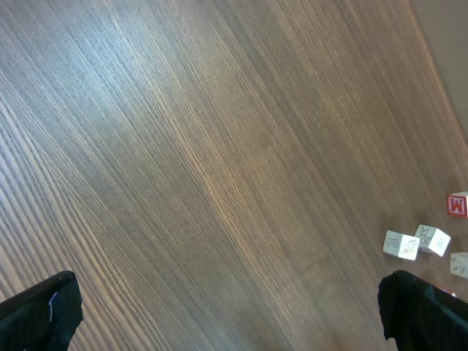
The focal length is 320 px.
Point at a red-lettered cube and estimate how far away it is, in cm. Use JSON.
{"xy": [465, 203], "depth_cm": 44.2}
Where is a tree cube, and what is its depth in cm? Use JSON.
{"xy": [401, 247], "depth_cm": 40.9}
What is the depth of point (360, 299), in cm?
42.6
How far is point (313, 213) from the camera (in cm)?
40.3
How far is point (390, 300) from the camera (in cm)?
9.3
